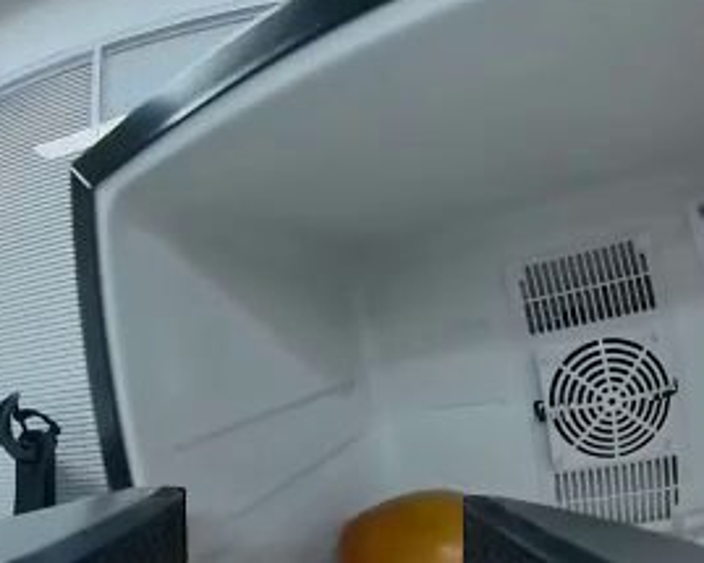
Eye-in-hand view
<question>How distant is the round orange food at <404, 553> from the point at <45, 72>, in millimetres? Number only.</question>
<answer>1861</answer>
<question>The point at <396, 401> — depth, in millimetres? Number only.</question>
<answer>289</answer>
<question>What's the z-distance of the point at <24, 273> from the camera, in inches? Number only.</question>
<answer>40.8</answer>
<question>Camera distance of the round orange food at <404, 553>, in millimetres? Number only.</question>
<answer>154</answer>
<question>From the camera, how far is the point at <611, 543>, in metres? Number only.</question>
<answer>0.055</answer>
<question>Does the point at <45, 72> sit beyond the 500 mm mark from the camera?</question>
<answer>Yep.</answer>
